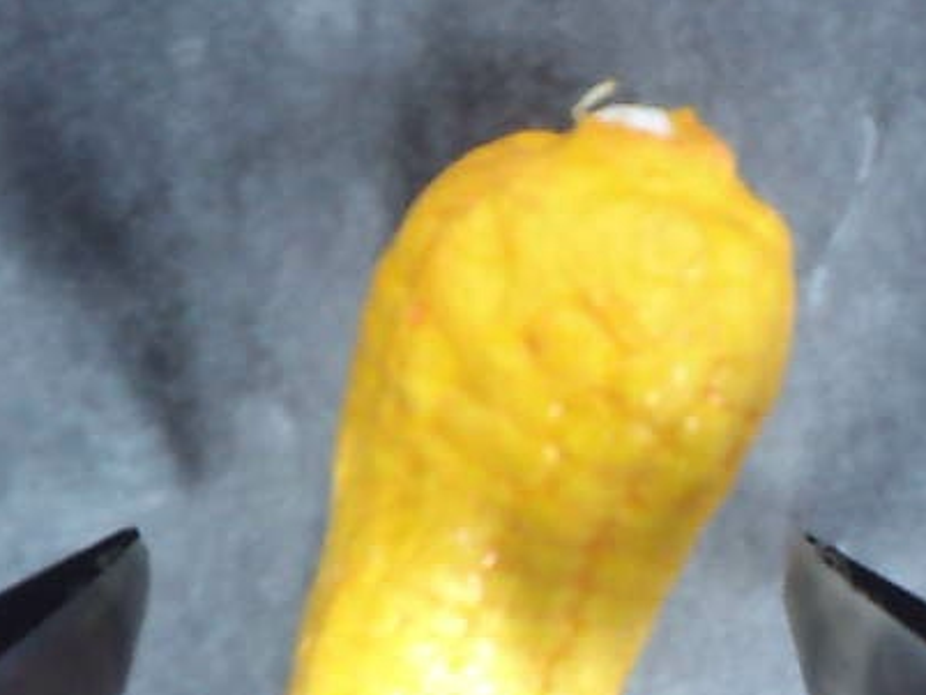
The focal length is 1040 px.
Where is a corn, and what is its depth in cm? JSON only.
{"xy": [537, 502], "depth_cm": 9.8}
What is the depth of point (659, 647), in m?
0.146
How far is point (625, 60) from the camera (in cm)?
12.0
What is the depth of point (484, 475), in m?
0.098
